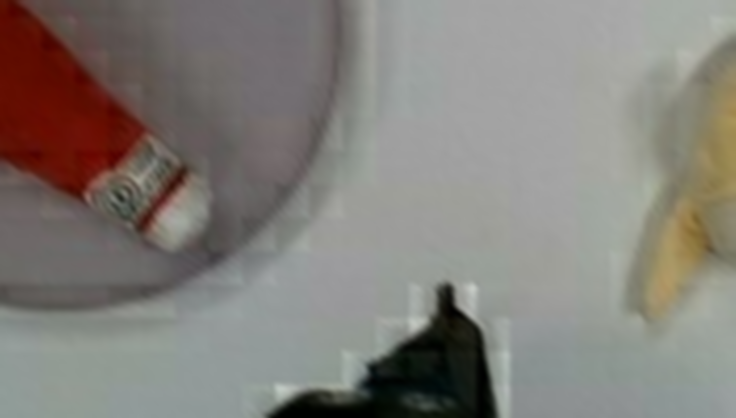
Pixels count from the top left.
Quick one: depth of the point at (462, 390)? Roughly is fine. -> about 0.14 m
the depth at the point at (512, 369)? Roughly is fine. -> about 0.57 m
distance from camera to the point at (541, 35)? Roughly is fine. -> about 0.57 m
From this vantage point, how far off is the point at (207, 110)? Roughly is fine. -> about 0.57 m
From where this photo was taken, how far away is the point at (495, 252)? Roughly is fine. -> about 0.57 m
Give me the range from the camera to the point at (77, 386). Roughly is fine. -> about 0.57 m
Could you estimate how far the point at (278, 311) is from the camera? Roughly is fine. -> about 0.57 m
